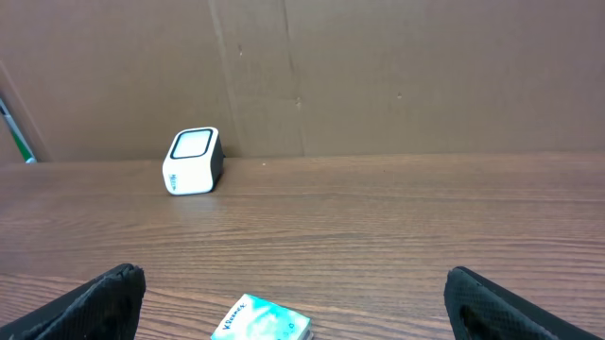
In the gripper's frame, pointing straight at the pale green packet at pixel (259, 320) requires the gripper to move down.
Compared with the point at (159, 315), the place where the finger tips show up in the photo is higher.
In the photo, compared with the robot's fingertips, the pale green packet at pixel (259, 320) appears lower.
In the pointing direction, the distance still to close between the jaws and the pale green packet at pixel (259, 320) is 0.11 metres.
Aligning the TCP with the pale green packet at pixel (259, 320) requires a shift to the left.
